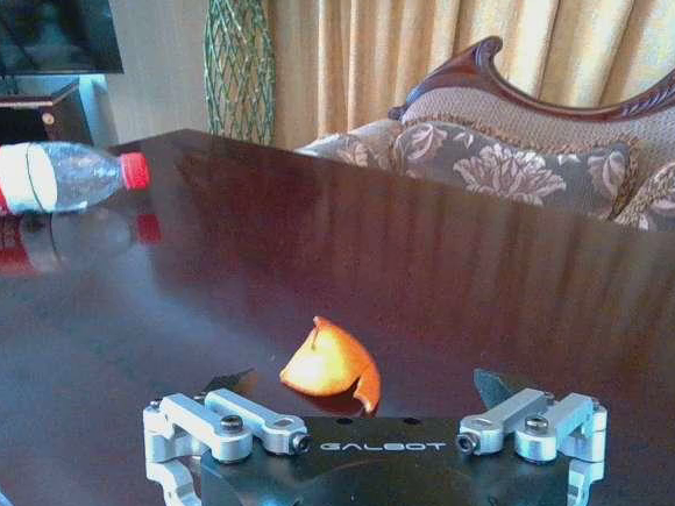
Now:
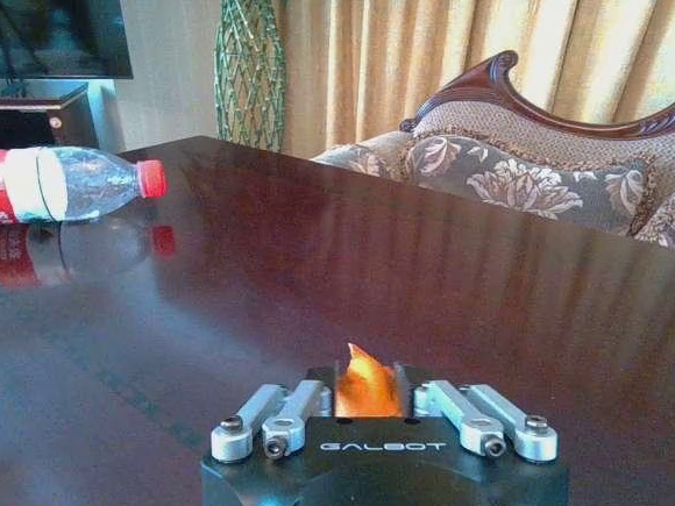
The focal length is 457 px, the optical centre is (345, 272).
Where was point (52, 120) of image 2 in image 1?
[45, 116]
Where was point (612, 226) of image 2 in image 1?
[595, 207]
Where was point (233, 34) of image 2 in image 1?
[221, 26]
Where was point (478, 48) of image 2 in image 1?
[466, 34]
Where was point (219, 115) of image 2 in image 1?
[210, 107]
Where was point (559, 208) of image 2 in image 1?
[543, 191]
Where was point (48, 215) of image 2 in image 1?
[39, 207]
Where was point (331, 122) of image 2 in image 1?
[322, 111]
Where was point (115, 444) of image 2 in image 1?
[100, 399]
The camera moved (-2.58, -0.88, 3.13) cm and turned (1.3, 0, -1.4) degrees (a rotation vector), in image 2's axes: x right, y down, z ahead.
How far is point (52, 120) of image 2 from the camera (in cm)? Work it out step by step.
Same point in image 1: (45, 116)
Lens distortion: small
Corrected for the turn = (45, 116) rotated by (-1.3, 0, 1.4) degrees = (51, 120)
Disparity in x = 51 - 52 = -1 px, too small to triangulate
Estimated depth ≈ 190.1 cm
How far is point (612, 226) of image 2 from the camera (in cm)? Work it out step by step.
Same point in image 1: (595, 207)
Lens distortion: small
Corrected for the turn = (595, 207) rotated by (-1.3, 0, 1.4) degrees = (596, 224)
Disparity in x = 596 - 612 = -16 px
Pixels from centre = 596 - 345 = 251 px
Depth = (focal length · move right - pixels from centre · move ahead) / disparity = (457 · (-2.58) - 251 · 3.13) / (-16) = (-1179.06 - 785.63) / (-16) = -1964.69 / (-16) = 122.8 cm
